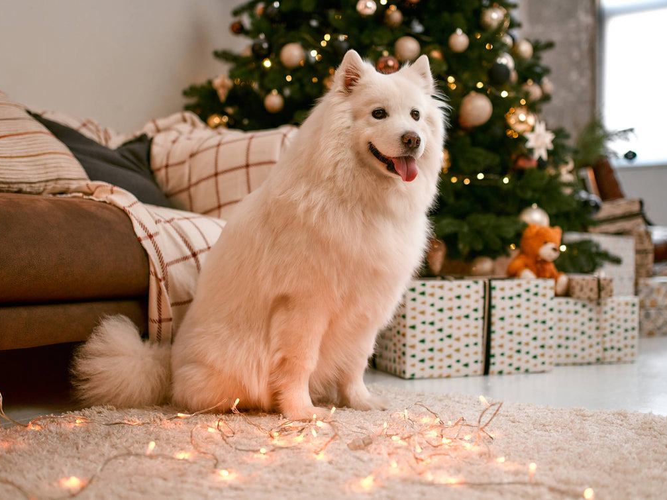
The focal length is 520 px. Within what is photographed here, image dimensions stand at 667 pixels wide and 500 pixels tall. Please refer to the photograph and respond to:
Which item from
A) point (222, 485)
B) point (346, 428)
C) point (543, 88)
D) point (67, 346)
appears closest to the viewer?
point (222, 485)

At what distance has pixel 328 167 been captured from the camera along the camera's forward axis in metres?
1.38

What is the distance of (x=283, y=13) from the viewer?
2.97 meters

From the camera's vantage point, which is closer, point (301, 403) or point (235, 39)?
point (301, 403)

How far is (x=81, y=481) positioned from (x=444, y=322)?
1513 millimetres

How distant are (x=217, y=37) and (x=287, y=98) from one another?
1319 millimetres

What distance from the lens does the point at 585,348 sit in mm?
2470

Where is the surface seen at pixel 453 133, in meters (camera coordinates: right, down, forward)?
(0.63, -0.62, 2.74)

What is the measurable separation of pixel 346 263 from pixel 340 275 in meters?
0.04

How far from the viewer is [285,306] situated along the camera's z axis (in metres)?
1.42

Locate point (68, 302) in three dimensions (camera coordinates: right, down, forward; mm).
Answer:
(-802, 158, 1557)

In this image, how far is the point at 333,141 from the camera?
54.3 inches

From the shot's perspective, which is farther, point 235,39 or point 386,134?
point 235,39

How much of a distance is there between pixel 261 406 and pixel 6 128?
130 cm

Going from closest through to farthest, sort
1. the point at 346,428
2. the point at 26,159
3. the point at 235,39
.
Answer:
1. the point at 346,428
2. the point at 26,159
3. the point at 235,39

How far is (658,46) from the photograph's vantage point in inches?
219

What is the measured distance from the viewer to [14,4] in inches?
102

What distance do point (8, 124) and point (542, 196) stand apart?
8.01ft

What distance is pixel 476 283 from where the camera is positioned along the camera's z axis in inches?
85.9

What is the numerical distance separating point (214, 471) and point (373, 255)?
66 cm

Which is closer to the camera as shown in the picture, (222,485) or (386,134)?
(222,485)

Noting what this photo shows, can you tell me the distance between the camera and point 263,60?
2988mm

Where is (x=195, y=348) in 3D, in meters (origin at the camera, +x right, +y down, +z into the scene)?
(-0.39, 0.28, 1.46)
